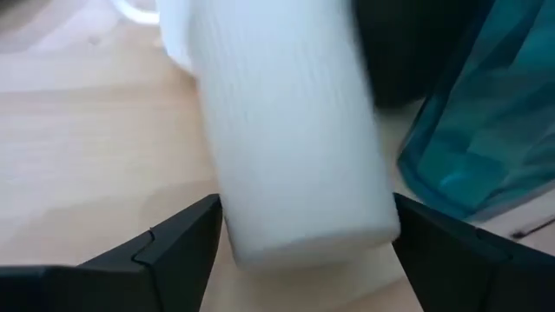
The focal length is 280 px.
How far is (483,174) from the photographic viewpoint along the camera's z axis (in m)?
0.134

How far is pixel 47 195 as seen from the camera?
12.4 cm

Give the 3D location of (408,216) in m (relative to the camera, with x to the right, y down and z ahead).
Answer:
(0.042, 0.019, 0.089)

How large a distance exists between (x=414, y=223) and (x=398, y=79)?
10.8 cm

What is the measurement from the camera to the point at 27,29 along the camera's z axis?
0.908 ft

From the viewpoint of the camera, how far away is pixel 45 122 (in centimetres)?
15.0

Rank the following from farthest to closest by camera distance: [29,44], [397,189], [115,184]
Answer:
[29,44] → [397,189] → [115,184]

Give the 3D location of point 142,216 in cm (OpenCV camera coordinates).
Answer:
(-5.9, 2.7, 12.4)

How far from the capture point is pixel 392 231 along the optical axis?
3.31 inches

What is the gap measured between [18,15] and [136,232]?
320 millimetres

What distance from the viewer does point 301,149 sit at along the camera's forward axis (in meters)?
0.083

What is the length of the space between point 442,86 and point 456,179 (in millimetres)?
48

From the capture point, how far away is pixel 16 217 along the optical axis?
115 millimetres

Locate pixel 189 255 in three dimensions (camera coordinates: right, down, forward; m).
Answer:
(-0.024, 0.027, 0.077)

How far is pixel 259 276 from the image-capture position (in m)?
0.121

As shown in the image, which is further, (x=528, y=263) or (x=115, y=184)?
(x=115, y=184)

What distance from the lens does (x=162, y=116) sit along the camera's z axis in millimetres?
165

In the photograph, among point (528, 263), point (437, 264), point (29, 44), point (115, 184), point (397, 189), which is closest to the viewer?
point (528, 263)

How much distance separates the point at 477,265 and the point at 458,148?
0.296 feet

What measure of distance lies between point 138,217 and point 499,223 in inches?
7.60

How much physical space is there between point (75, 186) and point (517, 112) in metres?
0.194

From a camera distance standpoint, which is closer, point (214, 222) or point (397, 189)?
point (214, 222)
